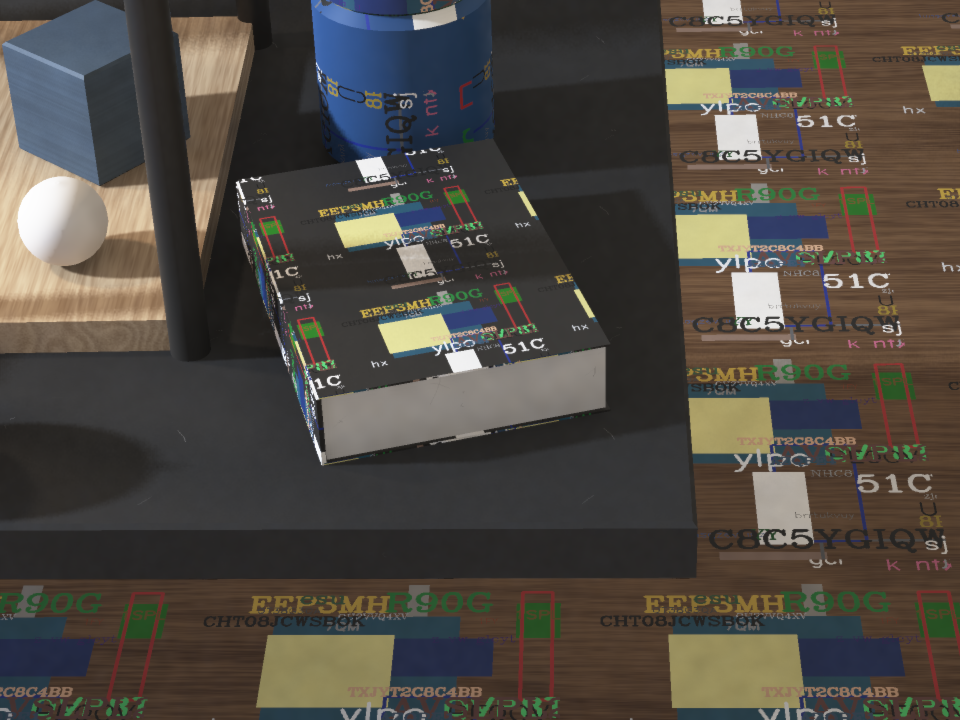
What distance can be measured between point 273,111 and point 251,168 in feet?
0.198

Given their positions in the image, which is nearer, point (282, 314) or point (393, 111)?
point (282, 314)

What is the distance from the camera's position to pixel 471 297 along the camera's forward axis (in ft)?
3.249

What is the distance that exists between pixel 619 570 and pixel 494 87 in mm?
379

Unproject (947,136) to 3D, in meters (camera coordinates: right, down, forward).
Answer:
(0.529, -0.253, 2.565)

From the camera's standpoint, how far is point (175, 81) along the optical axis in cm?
94.4

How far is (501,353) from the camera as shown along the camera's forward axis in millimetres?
954

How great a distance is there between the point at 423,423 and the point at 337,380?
43 millimetres

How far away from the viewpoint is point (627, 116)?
1.192m

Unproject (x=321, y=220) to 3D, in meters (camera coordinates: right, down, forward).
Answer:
(-0.073, -0.064, 1.047)

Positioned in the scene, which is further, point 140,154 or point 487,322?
point 140,154

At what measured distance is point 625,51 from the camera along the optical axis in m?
1.252

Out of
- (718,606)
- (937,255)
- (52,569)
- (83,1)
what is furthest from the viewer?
(937,255)

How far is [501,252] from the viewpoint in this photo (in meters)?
1.020

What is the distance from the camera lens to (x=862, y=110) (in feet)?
8.599

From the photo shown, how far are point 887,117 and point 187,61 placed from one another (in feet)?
4.996

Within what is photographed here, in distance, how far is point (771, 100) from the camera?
2.647 metres
